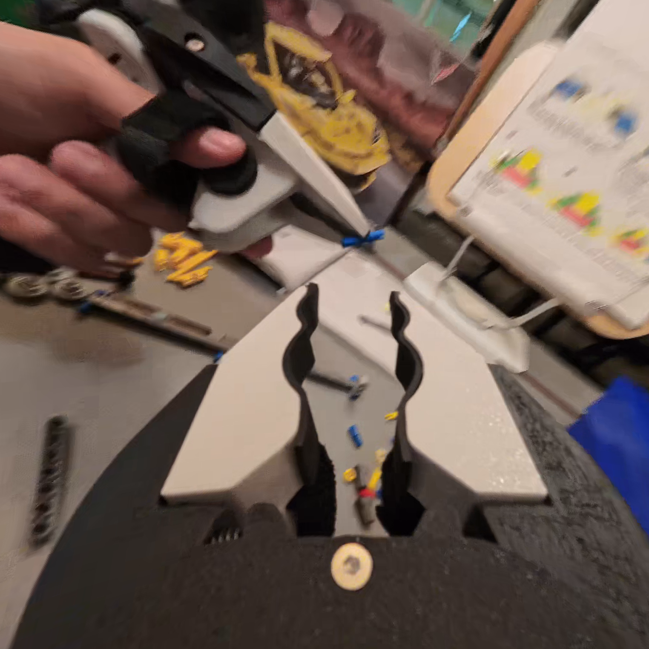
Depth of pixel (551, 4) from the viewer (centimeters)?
Maybe 266.9cm.
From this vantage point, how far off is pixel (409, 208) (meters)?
About 3.609m.
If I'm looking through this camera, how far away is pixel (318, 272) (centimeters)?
Looks like 41.4cm.
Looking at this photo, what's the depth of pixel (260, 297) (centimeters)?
About 33.8cm.
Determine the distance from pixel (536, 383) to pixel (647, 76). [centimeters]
That's roughly 40.0cm.
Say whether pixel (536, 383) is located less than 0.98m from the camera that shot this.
Yes
